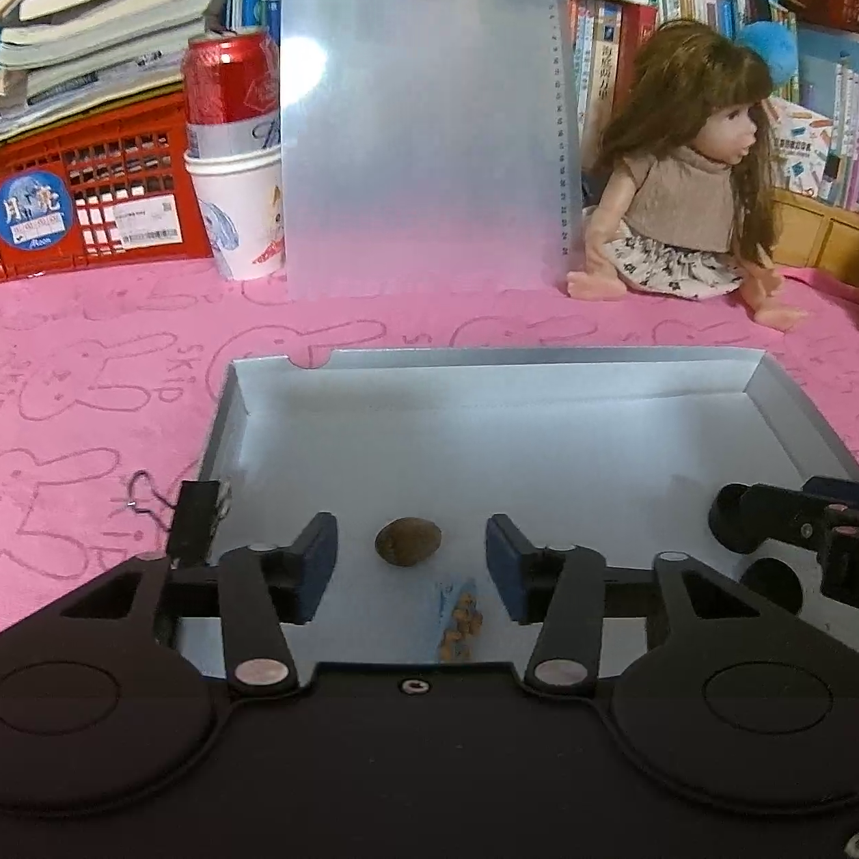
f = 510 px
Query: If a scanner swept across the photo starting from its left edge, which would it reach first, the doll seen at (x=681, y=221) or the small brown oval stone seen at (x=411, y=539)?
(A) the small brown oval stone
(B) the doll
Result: A
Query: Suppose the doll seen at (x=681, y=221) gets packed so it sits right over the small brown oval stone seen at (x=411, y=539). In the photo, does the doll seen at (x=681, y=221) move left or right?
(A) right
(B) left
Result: B
